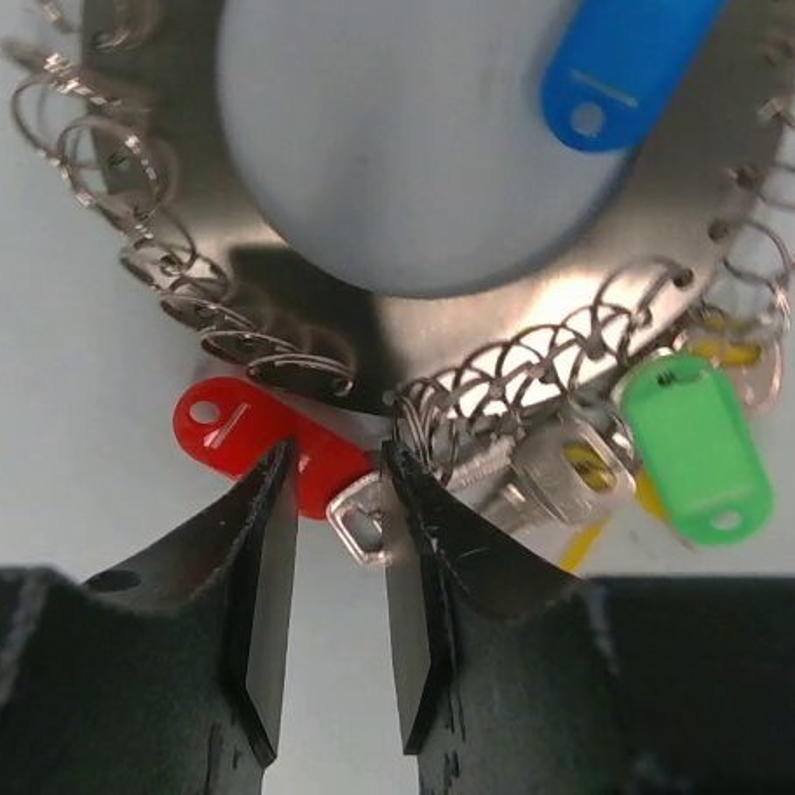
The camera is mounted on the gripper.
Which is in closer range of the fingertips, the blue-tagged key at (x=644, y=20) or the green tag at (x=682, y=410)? the green tag
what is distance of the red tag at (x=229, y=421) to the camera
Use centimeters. about 15.0 centimeters
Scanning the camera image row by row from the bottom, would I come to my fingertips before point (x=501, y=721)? no
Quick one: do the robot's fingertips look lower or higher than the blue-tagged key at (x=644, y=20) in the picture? lower
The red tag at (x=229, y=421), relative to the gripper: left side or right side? left
